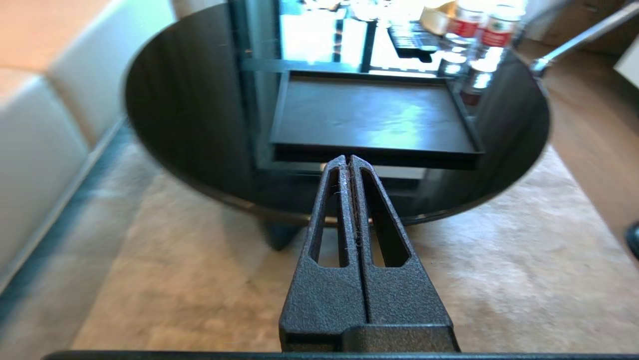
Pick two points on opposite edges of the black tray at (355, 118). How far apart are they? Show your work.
Real size ≈ 36.7 cm
Edge pixels: (275, 115), (472, 124)
Apparent size = √((472 - 275)² + (124 - 115)²) = 197 px
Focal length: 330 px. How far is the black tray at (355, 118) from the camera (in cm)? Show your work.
Distance = focal length · real size / apparent size = 330 · 36.7 / 197 = 61.5 cm
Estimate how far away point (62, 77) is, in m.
0.832
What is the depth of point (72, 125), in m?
0.887
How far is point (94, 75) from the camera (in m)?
0.960
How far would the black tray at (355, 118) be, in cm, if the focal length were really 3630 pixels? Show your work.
Distance = focal length · real size / apparent size = 3630 · 36.7 / 197 = 676.2 cm
